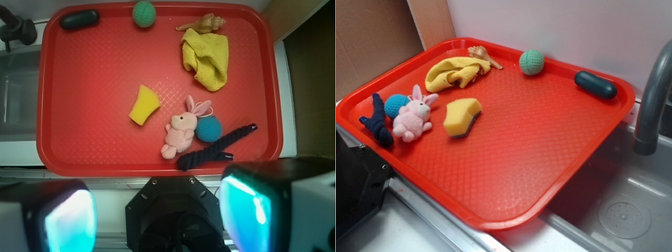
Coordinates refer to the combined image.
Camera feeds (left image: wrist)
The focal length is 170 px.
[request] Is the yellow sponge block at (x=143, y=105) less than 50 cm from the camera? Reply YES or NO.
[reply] YES
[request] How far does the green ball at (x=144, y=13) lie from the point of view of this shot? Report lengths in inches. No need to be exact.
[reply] 11 in
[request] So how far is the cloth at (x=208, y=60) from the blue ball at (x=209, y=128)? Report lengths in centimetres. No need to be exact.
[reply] 12 cm
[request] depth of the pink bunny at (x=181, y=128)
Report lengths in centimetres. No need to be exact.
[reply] 27 cm
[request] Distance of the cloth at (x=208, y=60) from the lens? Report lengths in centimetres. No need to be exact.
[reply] 29 cm
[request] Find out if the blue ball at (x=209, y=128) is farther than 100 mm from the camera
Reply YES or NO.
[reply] YES
